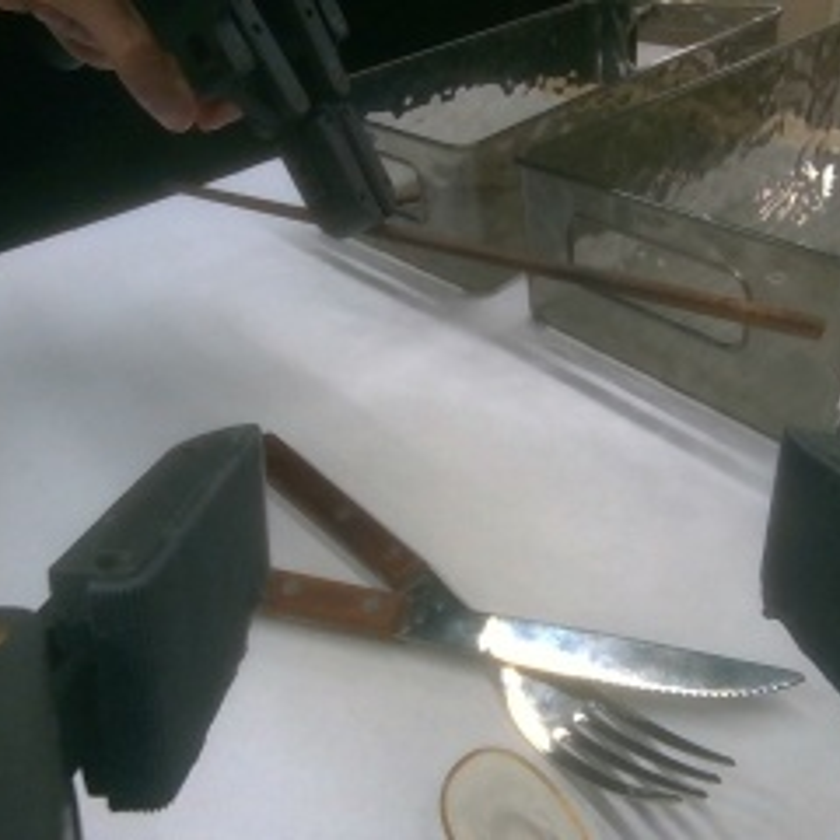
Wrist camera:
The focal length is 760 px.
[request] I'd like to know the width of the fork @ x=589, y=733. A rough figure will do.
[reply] 2 centimeters.
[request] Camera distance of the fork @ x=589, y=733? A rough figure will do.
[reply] 20 centimeters.
